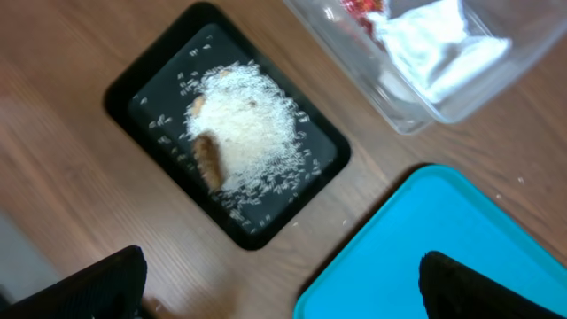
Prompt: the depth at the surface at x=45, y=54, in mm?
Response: 377 millimeters

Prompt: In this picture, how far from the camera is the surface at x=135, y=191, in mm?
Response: 383 millimeters

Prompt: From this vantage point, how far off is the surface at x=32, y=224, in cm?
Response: 38 centimeters

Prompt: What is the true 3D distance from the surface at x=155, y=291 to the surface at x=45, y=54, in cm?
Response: 35 centimeters

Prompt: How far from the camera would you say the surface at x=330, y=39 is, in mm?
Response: 379 millimeters

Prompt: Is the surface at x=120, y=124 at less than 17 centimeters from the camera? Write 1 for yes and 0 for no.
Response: 0

